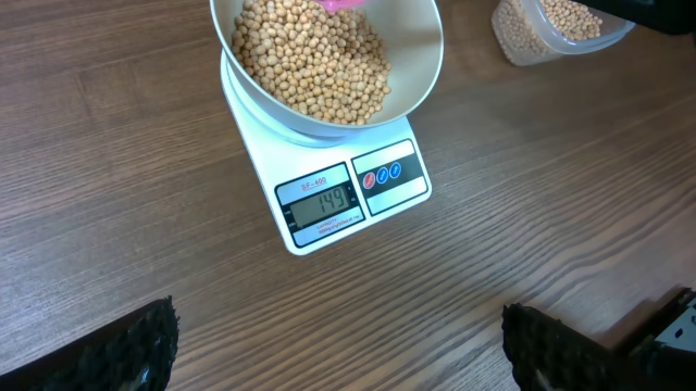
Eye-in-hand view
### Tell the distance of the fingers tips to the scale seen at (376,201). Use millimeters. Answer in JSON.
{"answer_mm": 230}

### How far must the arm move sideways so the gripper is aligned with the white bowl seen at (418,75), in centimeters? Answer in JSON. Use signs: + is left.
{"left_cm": -5.5}

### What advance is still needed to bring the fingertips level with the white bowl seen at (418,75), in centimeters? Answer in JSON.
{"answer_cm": 22.0}

